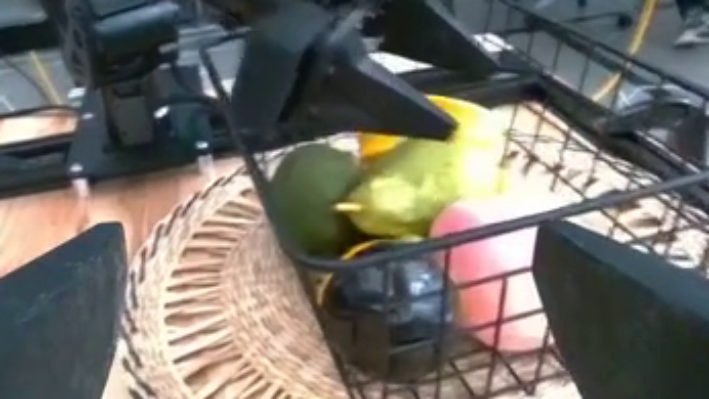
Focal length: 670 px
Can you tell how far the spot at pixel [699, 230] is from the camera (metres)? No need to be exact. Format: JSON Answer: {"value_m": 0.44}
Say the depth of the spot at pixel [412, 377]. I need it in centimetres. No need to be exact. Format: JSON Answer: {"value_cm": 33}
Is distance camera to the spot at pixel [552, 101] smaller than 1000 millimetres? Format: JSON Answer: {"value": true}
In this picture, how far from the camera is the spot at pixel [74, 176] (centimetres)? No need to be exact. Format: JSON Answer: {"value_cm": 53}
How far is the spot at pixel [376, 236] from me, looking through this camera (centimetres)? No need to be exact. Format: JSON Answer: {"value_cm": 38}
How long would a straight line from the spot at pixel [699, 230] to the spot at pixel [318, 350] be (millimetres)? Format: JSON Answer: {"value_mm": 247}
